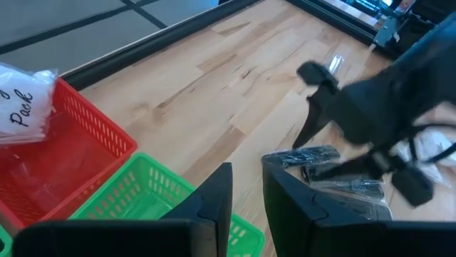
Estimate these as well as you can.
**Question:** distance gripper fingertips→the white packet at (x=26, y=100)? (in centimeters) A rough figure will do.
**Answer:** approx. 25 cm

